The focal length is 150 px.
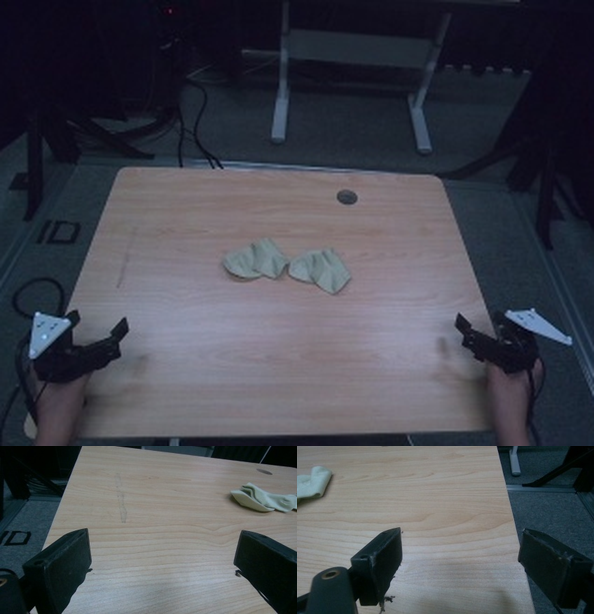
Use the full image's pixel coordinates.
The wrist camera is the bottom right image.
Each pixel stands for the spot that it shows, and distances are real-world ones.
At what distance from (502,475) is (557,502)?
3.257 ft

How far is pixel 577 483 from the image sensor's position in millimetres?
1020

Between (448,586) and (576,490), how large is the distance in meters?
1.306

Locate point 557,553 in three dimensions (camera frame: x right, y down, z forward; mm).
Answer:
(49, 11, 66)

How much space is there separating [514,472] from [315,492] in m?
1.307

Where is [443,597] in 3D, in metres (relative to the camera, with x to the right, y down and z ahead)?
(-0.002, 0.052, 0.117)

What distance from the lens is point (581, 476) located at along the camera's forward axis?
1.002m

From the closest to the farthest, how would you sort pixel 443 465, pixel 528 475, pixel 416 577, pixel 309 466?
pixel 416 577
pixel 443 465
pixel 309 466
pixel 528 475

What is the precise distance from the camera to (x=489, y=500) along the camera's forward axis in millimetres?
189

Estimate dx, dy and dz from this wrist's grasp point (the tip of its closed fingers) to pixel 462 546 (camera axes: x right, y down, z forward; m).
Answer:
(0.007, 0.009, 0.034)

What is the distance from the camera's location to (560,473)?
1.048 m

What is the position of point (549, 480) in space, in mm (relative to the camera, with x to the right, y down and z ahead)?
(745, -352, 1080)

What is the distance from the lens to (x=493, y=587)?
119 mm

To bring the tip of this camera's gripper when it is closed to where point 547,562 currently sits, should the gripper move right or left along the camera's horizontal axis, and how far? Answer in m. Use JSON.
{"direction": "right", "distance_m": 0.040}

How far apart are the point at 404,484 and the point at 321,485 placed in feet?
0.440

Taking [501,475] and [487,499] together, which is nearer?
[487,499]

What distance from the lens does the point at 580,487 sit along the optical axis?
3.294 feet

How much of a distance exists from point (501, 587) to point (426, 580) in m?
0.061

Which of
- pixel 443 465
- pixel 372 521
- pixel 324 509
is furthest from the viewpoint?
pixel 443 465

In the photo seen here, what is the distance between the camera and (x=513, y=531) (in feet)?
0.502

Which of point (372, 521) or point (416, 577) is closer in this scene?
point (416, 577)

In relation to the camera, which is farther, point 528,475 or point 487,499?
point 528,475

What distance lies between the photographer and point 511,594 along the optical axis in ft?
0.372

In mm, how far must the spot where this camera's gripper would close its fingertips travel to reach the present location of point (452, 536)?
44

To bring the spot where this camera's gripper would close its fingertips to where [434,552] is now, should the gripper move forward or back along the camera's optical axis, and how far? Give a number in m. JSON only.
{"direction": "forward", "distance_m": 0.033}

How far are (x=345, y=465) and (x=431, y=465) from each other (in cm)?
19.1

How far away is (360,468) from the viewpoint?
0.964 ft
